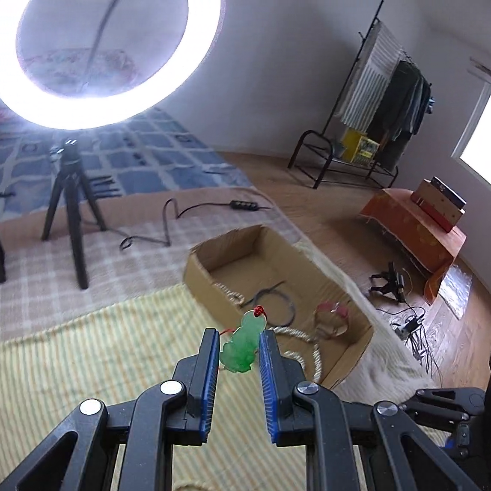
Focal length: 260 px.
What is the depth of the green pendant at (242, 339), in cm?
12.4
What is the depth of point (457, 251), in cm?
127.0
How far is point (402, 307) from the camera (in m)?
1.116
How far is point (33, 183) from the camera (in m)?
0.463
